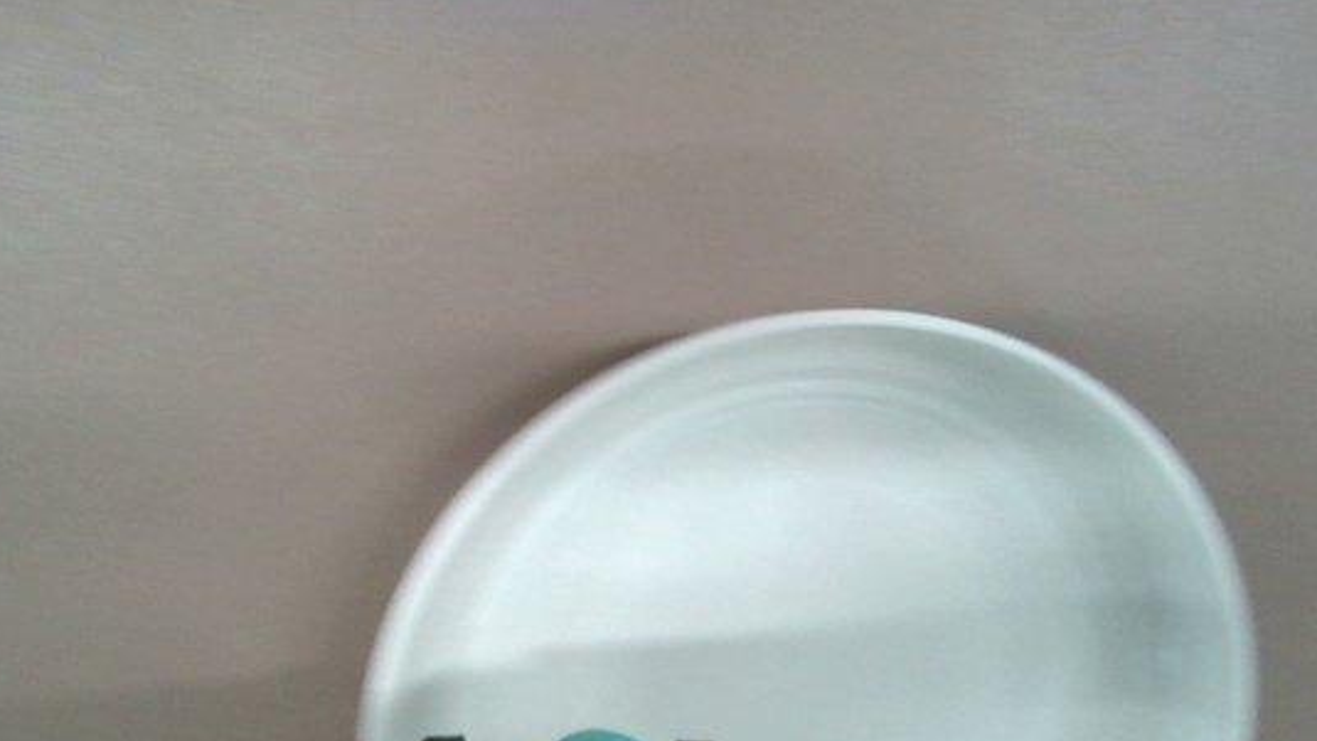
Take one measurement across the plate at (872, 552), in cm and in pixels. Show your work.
Actual size ≈ 18.8 cm
Edge pixels: (440, 518), (1252, 711)
Apparent size = √((1252 − 440)² + (711 − 518)²) = 835 px
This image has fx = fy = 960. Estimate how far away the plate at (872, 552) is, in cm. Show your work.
Depth = focal length × actual size / apparent size = 960 × 18.8 / 835 = 21.6 cm
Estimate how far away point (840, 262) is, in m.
0.212
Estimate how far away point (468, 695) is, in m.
0.214
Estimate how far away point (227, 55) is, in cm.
19.2
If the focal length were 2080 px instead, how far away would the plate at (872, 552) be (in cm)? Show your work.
Depth = focal length × actual size / apparent size = 2080 × 18.8 / 835 = 46.8 cm
